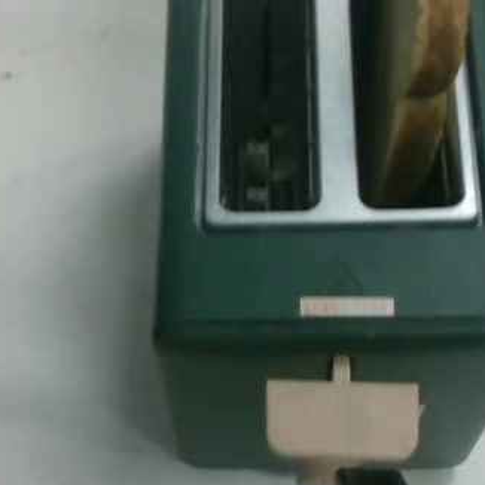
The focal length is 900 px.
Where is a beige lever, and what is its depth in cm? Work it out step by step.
Pixel: (342, 418)
Edge pixels: (267, 433), (418, 398)
Apparent size = sqrt((418 - 267)^2 + (433 - 398)^2) = 155 px
Physical size: about 5.1 cm
Depth = focal length * physical size / apparent size = 900 * 5.1 / 155 = 29.6 cm
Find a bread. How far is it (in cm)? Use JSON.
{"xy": [421, 90], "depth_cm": 28.8}
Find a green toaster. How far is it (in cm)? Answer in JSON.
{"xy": [339, 274], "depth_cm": 29.2}
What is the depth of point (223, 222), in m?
0.298
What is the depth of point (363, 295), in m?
0.289
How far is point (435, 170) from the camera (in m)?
0.322
